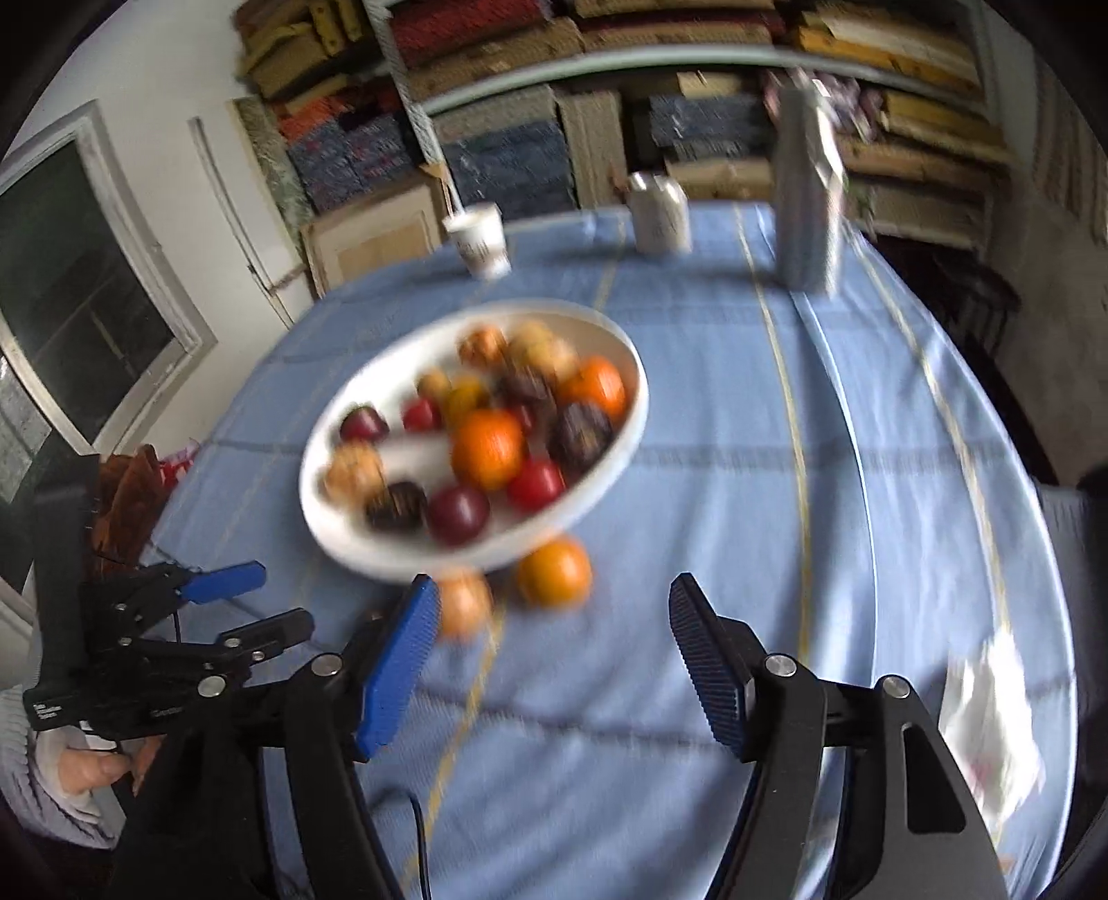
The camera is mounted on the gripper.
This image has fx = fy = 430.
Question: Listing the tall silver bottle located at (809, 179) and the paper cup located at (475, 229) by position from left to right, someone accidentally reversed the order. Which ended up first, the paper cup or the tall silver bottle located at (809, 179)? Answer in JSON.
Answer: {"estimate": "the tall silver bottle"}

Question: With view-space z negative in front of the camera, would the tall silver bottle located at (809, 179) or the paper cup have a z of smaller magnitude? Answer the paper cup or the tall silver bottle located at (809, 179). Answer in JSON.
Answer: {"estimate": "the tall silver bottle"}

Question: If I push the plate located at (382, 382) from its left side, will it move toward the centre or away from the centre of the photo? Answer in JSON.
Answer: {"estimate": "toward the centre"}

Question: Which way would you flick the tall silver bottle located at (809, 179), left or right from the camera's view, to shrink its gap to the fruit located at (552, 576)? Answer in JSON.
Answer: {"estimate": "left"}

